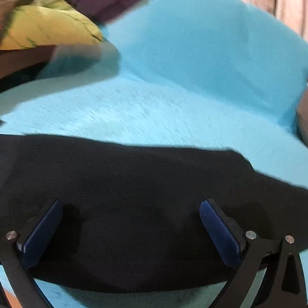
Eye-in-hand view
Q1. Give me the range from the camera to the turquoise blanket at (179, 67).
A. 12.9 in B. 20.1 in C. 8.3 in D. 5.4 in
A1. B

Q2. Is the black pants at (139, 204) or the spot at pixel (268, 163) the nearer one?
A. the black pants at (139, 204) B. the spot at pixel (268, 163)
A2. A

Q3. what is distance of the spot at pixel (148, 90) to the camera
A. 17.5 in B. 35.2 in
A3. A

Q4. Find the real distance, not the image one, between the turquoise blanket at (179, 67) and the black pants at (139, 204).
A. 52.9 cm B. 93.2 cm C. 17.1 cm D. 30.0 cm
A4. A

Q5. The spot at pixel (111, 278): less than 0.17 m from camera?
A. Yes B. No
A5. A

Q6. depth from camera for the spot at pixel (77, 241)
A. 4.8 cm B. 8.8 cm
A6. B

